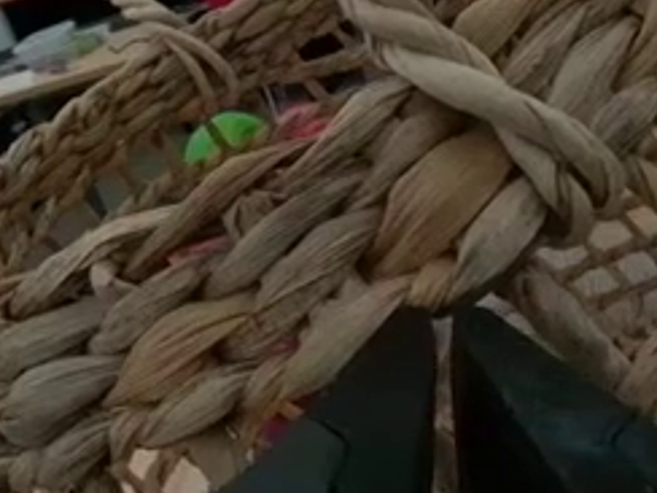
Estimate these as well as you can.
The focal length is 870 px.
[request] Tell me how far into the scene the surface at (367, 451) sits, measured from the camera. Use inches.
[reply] From the lens, the surface at (367, 451) is about 2.7 in away.
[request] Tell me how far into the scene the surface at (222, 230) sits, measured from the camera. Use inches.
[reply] From the lens, the surface at (222, 230) is about 4.8 in away.
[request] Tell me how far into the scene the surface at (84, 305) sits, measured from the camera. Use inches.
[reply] From the lens, the surface at (84, 305) is about 5.1 in away.
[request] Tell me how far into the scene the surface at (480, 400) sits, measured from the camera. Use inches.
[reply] From the lens, the surface at (480, 400) is about 3.5 in away.
